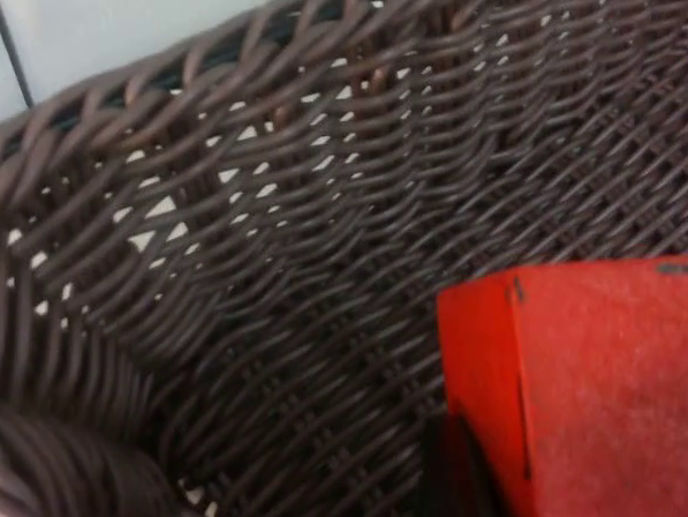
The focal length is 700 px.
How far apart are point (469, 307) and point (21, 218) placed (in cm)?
7.5

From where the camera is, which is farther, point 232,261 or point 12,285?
point 232,261

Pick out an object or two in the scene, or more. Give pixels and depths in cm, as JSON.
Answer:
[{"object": "red cube", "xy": [597, 386], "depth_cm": 8.5}]

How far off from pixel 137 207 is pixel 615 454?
0.309ft

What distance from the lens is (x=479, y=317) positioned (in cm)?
9.9

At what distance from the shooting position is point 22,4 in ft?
0.651

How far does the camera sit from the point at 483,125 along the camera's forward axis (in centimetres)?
18.8

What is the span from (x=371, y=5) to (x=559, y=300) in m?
0.083

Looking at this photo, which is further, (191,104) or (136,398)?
(136,398)

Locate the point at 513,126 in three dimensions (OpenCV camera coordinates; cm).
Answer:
(4.7, -3.6, 19.7)

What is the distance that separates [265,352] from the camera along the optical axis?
0.165m

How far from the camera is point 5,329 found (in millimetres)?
111

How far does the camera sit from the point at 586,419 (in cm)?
8.4

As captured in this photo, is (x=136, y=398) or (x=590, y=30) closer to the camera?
(x=136, y=398)

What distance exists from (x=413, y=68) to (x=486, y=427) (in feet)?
0.294

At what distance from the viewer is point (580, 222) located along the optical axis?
0.646 ft

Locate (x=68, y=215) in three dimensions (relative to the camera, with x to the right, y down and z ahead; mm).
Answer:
(-48, -8, 124)

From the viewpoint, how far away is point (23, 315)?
4.57 inches
